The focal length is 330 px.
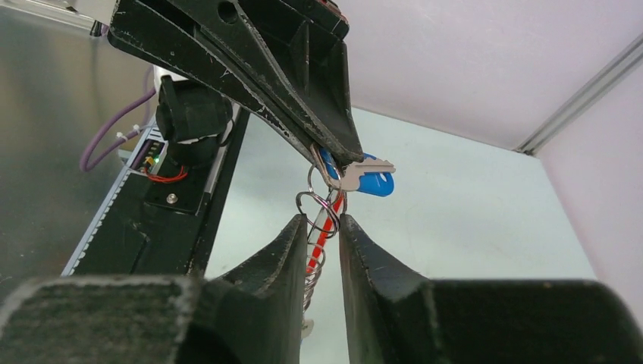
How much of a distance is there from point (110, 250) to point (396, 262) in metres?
0.42

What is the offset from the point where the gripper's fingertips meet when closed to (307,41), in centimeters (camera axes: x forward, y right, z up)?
(0.9, -0.8, 8.6)

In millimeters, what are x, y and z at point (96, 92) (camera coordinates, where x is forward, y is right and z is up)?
(541, -382, 153)

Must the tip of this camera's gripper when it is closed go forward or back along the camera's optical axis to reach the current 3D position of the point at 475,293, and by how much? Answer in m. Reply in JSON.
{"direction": "back", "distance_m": 0.116}

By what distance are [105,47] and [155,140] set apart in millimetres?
253

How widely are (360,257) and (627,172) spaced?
30.17 inches

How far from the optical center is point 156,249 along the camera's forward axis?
1.371ft

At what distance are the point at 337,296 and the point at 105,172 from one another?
14.74 inches

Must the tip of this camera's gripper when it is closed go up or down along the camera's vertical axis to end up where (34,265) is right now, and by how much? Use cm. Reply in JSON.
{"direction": "down", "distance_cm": 7.7}

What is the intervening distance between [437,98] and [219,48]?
28.02 inches

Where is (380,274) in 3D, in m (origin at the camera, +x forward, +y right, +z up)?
(0.079, 0.014, -0.022)

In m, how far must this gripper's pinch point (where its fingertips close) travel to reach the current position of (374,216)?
0.42

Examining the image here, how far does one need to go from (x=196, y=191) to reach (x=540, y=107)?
2.552ft

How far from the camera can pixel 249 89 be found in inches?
5.64

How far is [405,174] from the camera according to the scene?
635 mm

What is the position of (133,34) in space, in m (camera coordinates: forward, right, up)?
(0.141, -0.083, 0.065)

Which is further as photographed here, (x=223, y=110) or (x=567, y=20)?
(x=567, y=20)

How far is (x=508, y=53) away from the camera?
667 mm

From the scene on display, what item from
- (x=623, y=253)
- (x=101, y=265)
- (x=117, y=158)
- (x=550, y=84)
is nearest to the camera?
(x=101, y=265)

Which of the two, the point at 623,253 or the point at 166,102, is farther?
the point at 623,253

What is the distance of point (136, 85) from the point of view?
0.58 m

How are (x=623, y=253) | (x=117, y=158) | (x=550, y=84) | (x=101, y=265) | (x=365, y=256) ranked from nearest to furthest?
(x=365, y=256) → (x=101, y=265) → (x=117, y=158) → (x=623, y=253) → (x=550, y=84)

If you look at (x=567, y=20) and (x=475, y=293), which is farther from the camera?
(x=567, y=20)

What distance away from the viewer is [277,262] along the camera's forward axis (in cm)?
8.8

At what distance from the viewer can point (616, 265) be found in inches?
23.40

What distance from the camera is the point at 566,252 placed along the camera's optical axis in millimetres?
632

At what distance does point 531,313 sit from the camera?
32 mm
